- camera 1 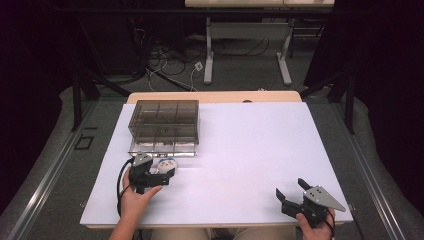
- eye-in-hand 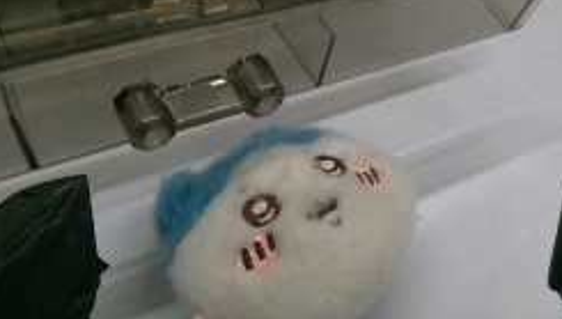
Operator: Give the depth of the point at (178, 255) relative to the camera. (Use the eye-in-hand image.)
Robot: 10.9 centimetres from the camera.
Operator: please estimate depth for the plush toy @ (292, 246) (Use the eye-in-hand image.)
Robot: Around 10.4 centimetres.
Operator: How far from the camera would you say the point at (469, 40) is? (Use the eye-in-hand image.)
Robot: It's 15.4 centimetres away.
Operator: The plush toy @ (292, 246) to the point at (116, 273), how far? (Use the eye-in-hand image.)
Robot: Around 5.3 centimetres, point to point.
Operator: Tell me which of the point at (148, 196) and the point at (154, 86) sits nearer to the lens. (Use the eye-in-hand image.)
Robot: That's the point at (154, 86).
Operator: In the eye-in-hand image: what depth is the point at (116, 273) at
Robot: That's 12.8 centimetres.
